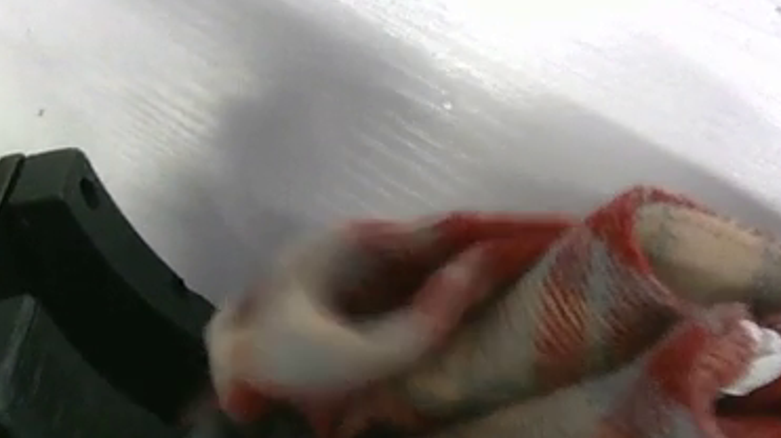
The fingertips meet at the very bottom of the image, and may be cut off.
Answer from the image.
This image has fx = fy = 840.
How far does the hand have to reach forward to get level with the plaid cloth located at (552, 365)? The plaid cloth located at (552, 365): 1.3 centimeters.
Which way should the end effector shift to line up with the plaid cloth located at (552, 365), left or right? For the plaid cloth located at (552, 365), it's right.
